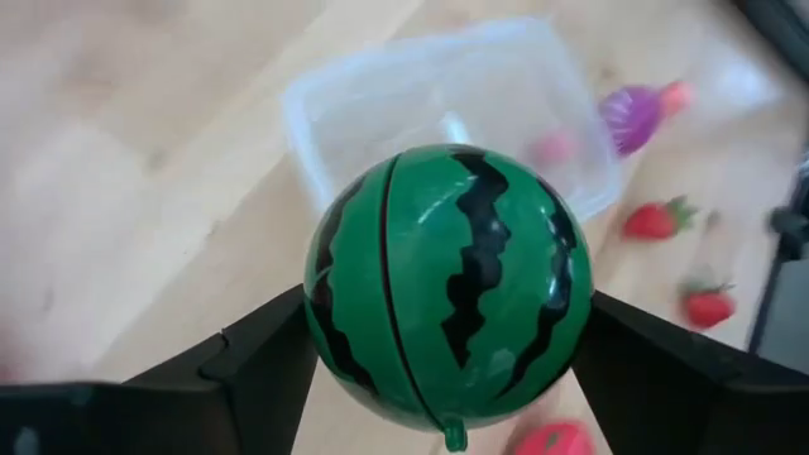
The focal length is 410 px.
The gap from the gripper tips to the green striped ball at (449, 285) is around 0.038 meters.
